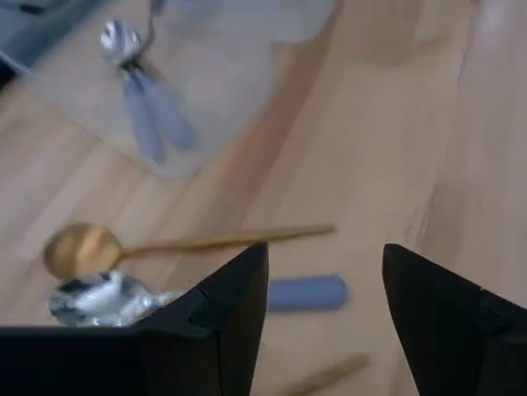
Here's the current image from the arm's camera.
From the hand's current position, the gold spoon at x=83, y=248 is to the left.
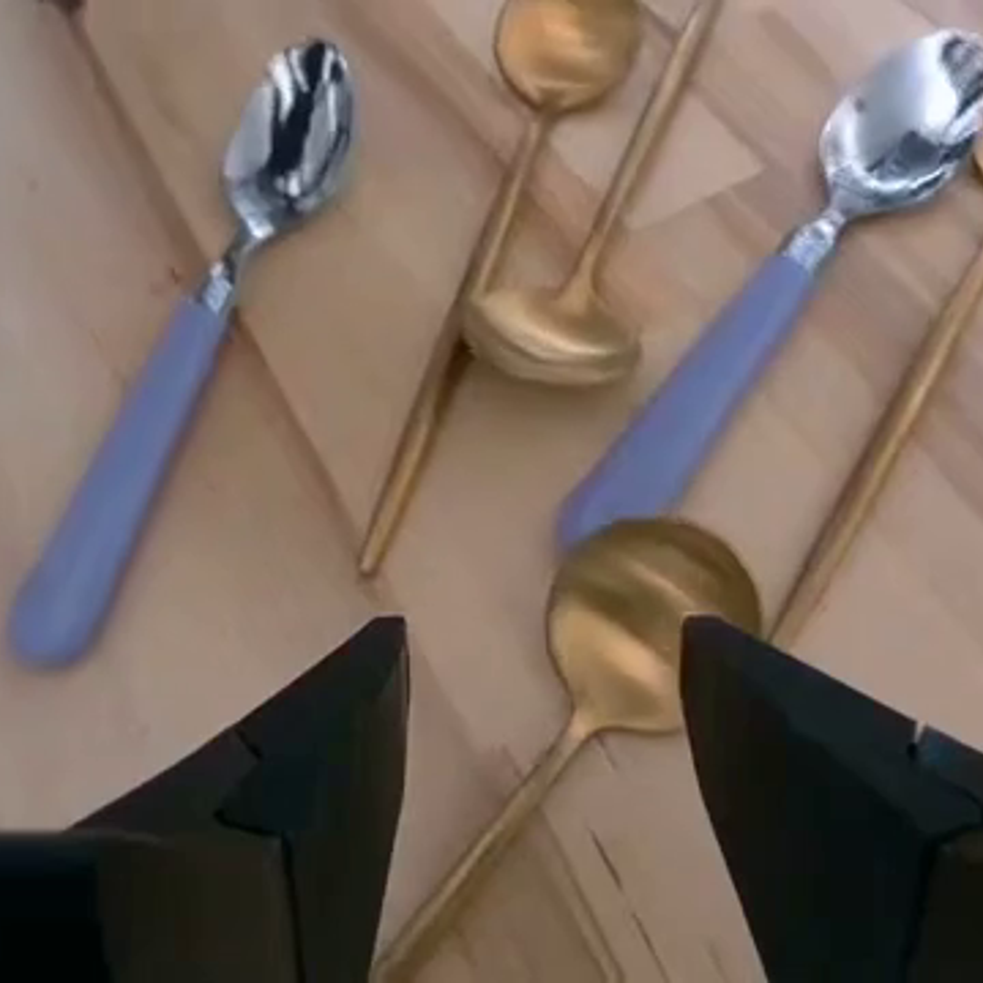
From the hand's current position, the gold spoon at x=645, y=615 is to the right.
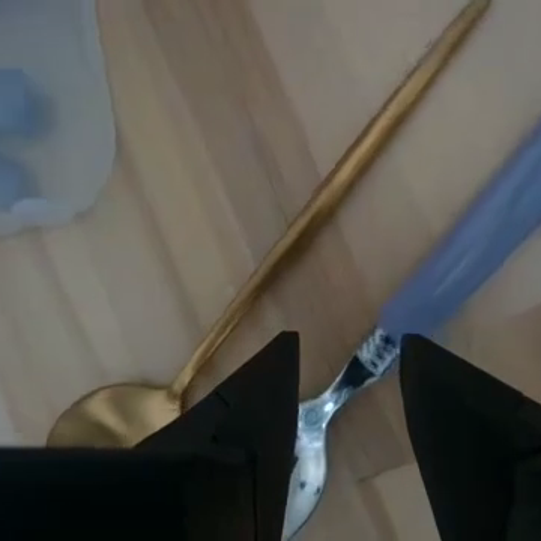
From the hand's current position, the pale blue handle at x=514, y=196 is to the right.
